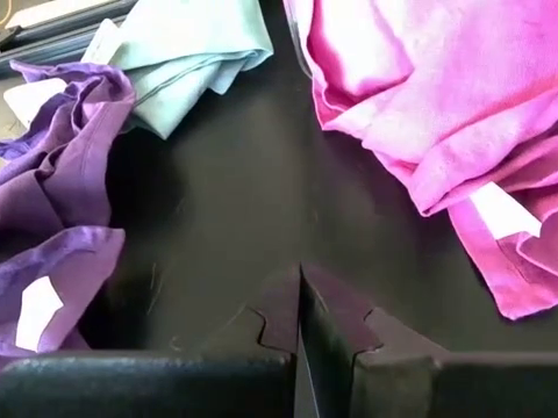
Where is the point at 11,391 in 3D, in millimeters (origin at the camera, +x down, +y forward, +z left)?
(17, 34, 25)

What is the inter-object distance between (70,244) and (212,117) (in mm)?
140

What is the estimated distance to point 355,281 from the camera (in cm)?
19.1

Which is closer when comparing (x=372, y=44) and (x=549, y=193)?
(x=549, y=193)

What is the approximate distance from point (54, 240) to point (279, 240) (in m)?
0.125

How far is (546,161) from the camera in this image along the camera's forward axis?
17.0 cm

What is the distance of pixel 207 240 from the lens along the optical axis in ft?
0.745

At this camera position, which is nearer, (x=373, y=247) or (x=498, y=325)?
(x=498, y=325)

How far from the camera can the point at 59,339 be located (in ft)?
0.577

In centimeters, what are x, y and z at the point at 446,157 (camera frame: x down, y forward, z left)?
(-2.3, 17.3, -7.6)

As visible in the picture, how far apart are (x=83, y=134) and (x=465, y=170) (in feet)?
0.697

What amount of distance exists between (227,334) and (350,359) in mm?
21

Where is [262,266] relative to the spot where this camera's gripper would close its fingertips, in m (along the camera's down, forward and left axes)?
(0.012, 0.099, 0.016)

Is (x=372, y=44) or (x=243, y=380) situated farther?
(x=372, y=44)

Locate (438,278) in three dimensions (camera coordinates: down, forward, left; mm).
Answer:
(33, 182, -77)

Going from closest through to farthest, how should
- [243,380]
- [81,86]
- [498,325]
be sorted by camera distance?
[243,380] < [498,325] < [81,86]

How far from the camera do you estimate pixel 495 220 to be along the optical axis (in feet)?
0.574

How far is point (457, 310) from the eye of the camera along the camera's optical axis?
172 mm

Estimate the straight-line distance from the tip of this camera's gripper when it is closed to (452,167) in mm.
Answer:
101

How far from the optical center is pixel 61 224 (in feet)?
0.748

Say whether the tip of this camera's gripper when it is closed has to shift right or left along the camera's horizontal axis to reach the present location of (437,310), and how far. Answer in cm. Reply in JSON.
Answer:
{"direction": "right", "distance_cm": 6.6}

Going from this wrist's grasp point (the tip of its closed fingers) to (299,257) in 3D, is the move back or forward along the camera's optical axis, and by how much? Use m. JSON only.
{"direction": "forward", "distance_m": 0.097}

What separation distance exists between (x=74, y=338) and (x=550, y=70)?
0.821ft

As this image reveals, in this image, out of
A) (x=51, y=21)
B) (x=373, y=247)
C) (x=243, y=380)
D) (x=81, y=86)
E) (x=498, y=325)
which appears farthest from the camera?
(x=51, y=21)

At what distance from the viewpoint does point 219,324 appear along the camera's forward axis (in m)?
0.195

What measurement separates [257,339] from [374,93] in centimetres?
17.9

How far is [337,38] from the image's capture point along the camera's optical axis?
0.209m
